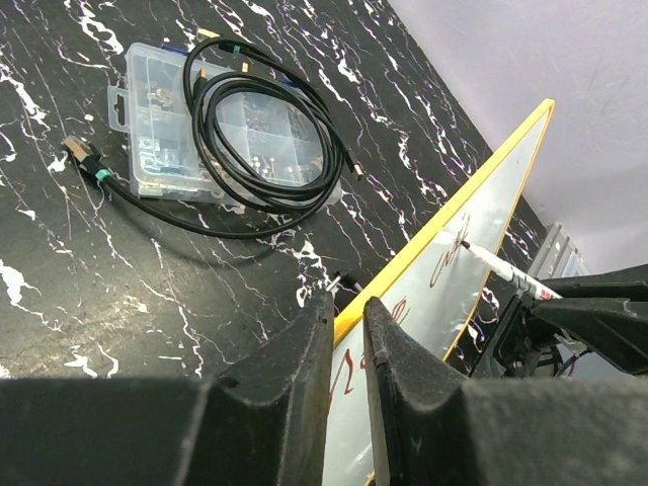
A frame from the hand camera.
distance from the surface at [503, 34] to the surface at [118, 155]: 653 millimetres
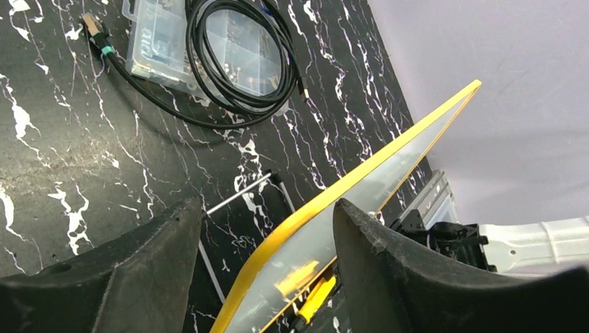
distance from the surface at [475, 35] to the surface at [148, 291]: 811 millimetres
